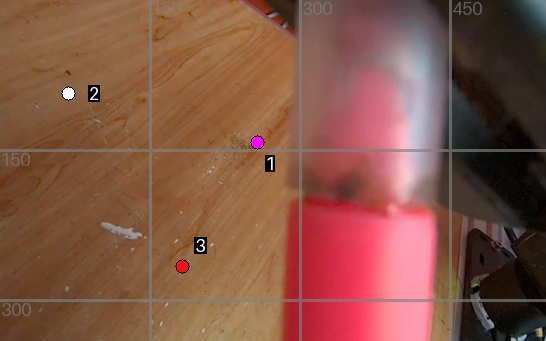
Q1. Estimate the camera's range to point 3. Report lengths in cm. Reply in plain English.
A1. Around 29.3 cm.

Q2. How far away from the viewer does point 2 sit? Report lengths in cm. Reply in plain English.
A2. Roughly 35.4 cm from the viewpoint.

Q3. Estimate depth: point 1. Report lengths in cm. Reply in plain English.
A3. Depth: 40.2 cm.

